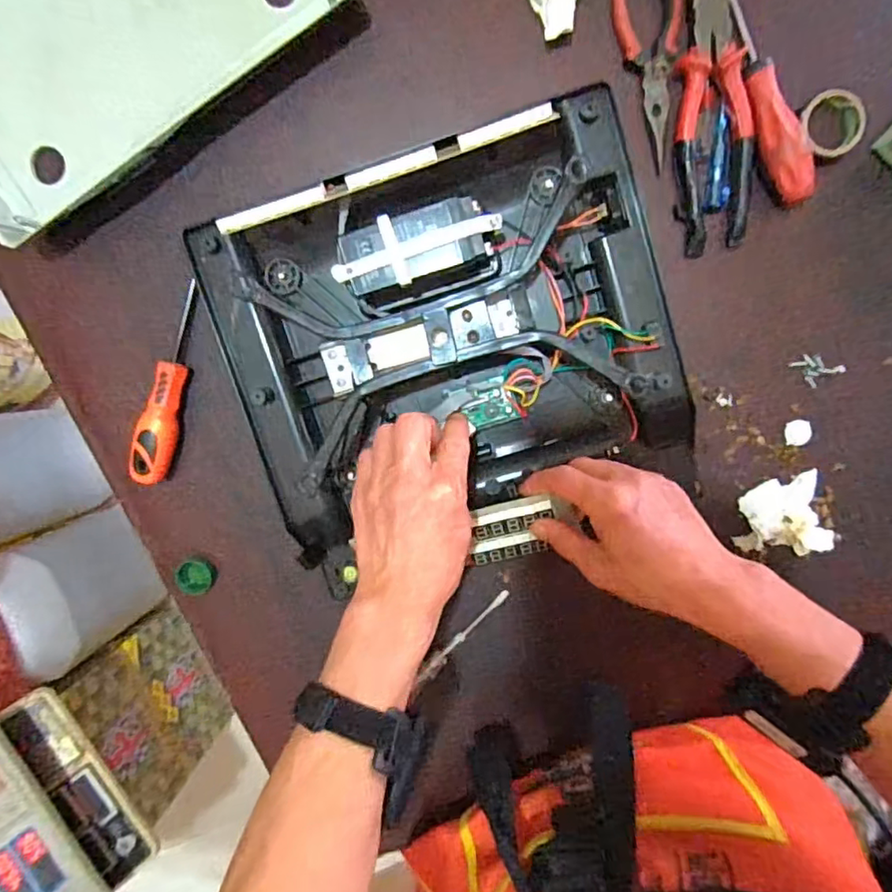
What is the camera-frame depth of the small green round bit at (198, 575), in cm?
52.9
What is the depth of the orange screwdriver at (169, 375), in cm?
50.1
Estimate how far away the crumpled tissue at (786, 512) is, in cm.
49.2
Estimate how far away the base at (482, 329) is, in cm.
45.2
